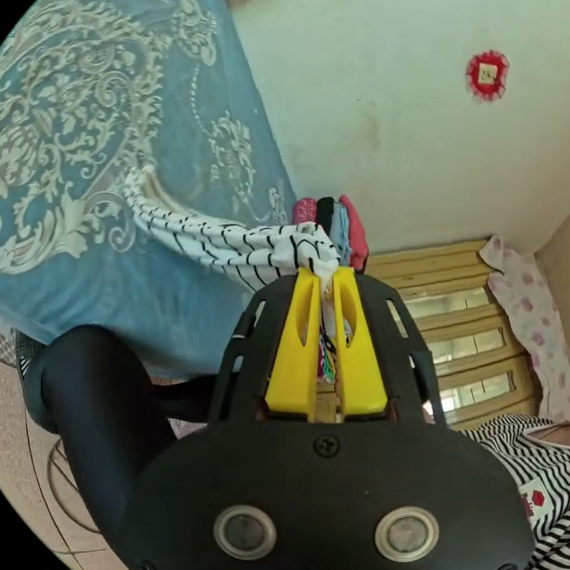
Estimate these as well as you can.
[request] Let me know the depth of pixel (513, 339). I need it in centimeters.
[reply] Roughly 135.7 centimeters from the viewpoint.
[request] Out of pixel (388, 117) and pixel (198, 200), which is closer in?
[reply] That's pixel (198, 200).
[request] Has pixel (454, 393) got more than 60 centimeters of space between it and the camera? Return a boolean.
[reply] True
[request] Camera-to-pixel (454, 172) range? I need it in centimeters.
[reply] It's roughly 117.8 centimeters from the lens.
